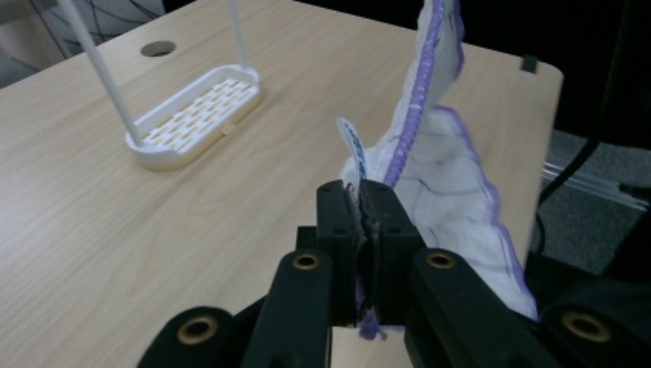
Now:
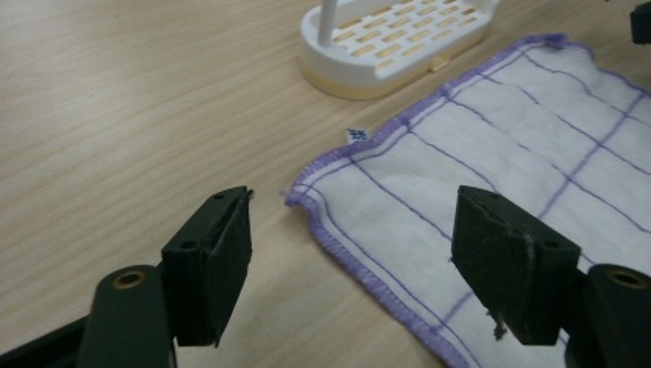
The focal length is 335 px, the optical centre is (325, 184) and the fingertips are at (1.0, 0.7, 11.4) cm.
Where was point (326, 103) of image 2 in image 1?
[155, 177]
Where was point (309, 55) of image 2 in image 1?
[134, 153]
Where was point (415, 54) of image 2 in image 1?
[207, 130]
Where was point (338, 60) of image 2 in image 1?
[149, 152]
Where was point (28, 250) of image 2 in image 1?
out of view
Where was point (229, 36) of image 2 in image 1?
[86, 152]
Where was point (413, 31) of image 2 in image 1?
[207, 114]
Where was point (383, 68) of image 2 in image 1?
[184, 146]
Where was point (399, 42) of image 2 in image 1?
[198, 124]
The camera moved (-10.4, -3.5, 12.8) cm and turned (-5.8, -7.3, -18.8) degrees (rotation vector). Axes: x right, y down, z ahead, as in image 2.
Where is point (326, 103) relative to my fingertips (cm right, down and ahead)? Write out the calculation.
Match in image 1: (155, 177)
Lens distortion: small
Without the rotation = (155, 177) rotated by (5.8, 7.3, 18.8) degrees = (219, 99)
Shift in x = 219 - 326 = -107 px
Pixels from centre = 219 - 325 = -106 px
Depth = (focal length × move right - pixels from centre × move ahead) / shift = (335 × (-10.4) - (-106) × 12.8) / (-107) = (-3484 - (-1356.8)) / (-107) = -2127.2 / (-107) = 19.9 cm
Right of the camera = (x - centre x) × depth / focal length = (326 - 325) × 19.9 / 335 = 0.1 cm
Down from the camera = (y - centre y) × depth / focal length = (103 - 184) × 19.9 / 335 = -4.8 cm
Offset = (right, down, depth) - fingertips = (0.1, -4.8, 19.9) - (1.0, 0.7, 11.4) = (-0.9, -5.5, 8.5) cm
Is that point where the fingertips would close? no
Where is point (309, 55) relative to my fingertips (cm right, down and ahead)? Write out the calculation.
Match in image 1: (134, 153)
Lens distortion: small
Without the rotation = (134, 153) rotated by (5.8, 7.3, 18.8) degrees = (207, 70)
Shift in x = 207 - 309 = -102 px
Pixels from centre = 207 - 325 = -118 px
Depth = (focal length × move right - pixels from centre × move ahead) / shift = (335 × (-10.4) - (-118) × 12.8) / (-102) = (-3484 - (-1510.4)) / (-102) = -1973.6 / (-102) = 19.3 cm
Right of the camera = (x - centre x) × depth / focal length = (309 - 325) × 19.3 / 335 = -0.9 cm
Down from the camera = (y - centre y) × depth / focal length = (55 - 184) × 19.3 / 335 = -7.4 cm
Offset = (right, down, depth) - fingertips = (-0.9, -7.4, 19.3) - (1.0, 0.7, 11.4) = (-1.9, -8.1, 7.9) cm
Is that point where the fingertips would close? no
